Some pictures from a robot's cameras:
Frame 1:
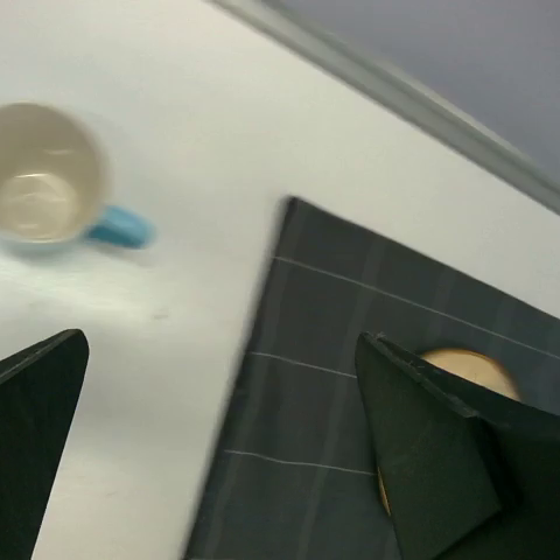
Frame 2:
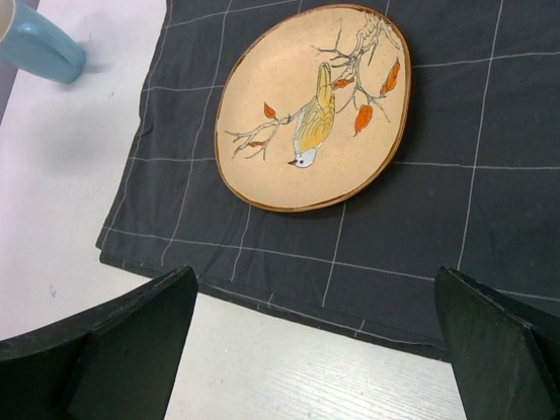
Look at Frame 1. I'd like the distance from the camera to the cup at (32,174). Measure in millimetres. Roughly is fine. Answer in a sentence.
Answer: The distance from the camera to the cup at (32,174) is 285 millimeters.
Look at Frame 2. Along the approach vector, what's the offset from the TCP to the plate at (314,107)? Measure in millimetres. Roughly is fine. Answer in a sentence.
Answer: For the fingertips to be even with the plate at (314,107), the arm must advance 239 millimeters.
